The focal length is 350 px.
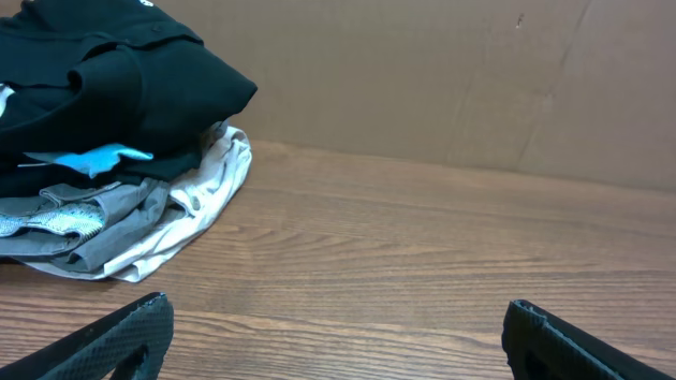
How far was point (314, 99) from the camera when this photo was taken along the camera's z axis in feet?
1.901

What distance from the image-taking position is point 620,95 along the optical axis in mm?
593

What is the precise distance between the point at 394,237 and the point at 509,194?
26.9 centimetres

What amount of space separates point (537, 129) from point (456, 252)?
351 millimetres

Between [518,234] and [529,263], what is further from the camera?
[518,234]

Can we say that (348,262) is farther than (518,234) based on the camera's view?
No

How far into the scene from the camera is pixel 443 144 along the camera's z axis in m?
0.628

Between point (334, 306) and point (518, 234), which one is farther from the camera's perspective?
point (518, 234)

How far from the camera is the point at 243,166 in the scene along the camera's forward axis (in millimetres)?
473

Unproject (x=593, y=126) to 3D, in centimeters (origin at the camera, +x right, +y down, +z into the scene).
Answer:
(46.4, -11.6, 62.2)

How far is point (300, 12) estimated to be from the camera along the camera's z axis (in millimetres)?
510

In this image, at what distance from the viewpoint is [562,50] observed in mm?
552

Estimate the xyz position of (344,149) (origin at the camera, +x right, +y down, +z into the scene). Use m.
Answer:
(0.013, -0.072, 0.628)

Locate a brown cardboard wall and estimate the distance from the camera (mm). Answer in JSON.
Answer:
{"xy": [446, 70], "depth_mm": 559}

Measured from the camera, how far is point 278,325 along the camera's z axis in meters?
0.291

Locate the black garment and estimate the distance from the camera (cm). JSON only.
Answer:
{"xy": [92, 83], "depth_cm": 25.6}

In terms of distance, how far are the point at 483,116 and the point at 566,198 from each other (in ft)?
0.655

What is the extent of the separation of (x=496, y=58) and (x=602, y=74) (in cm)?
19.2

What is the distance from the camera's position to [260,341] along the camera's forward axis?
276 millimetres
